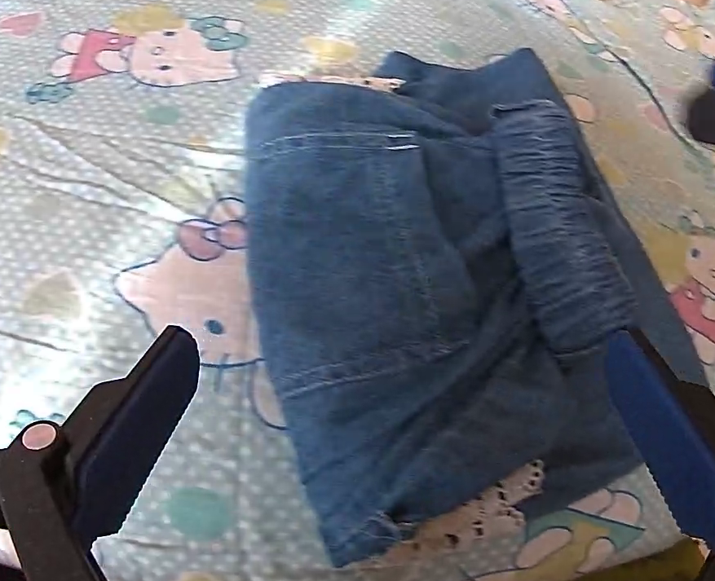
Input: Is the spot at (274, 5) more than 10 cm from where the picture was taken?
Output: Yes
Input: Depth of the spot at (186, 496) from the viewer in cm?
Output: 16.4
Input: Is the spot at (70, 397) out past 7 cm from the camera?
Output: Yes
